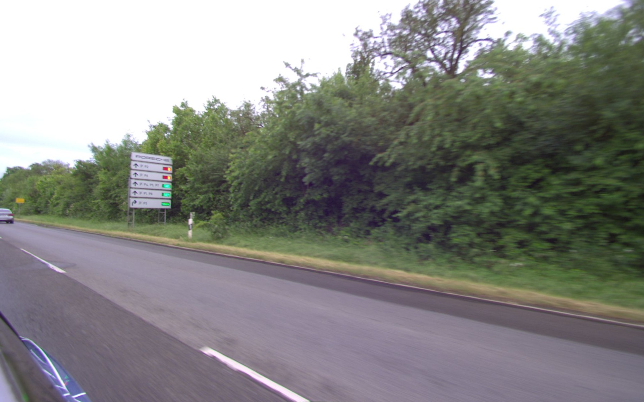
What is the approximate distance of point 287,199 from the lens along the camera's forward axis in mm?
17103

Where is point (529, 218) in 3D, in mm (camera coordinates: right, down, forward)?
(5440, 470, 8571)

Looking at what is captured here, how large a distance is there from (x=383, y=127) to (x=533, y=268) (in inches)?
261

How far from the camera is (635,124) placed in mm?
7638

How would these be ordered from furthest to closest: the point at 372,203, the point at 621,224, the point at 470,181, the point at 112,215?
1. the point at 112,215
2. the point at 372,203
3. the point at 470,181
4. the point at 621,224

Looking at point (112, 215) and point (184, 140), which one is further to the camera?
point (112, 215)

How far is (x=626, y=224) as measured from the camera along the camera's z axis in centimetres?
772

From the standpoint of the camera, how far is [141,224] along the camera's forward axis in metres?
25.5

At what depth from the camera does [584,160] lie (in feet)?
29.1

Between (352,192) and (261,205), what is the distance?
16.3ft

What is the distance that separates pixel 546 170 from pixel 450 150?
248 cm

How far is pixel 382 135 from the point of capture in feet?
42.4

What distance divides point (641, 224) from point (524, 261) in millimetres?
2566

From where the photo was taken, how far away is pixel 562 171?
30.7ft

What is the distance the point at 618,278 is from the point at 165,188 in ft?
72.7

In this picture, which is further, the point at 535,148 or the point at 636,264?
the point at 535,148

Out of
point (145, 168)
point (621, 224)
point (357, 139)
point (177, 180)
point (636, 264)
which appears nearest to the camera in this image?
point (636, 264)

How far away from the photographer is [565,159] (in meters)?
8.91

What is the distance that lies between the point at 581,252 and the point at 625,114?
3.12 metres

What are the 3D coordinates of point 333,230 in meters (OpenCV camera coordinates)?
(0.71, 1.31, 14.77)

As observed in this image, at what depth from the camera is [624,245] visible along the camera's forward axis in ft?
23.9

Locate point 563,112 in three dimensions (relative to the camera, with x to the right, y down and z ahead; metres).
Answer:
(5.94, -2.05, 8.07)
